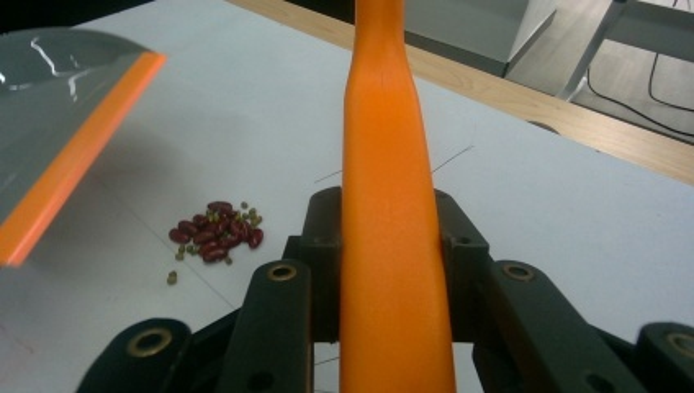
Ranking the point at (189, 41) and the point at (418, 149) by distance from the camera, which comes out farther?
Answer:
The point at (189, 41)
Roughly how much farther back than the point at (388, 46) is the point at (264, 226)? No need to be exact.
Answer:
12 centimeters
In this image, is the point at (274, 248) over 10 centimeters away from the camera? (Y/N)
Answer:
Y
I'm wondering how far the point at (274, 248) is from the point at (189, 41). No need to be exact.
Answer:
33 centimeters
